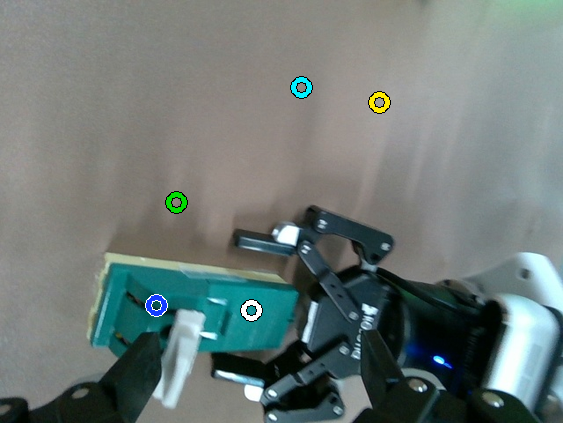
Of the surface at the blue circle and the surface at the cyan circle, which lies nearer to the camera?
the surface at the blue circle
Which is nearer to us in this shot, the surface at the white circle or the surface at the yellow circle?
the surface at the white circle
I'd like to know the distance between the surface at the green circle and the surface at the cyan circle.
about 11.4 cm
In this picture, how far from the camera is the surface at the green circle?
about 20.5 cm
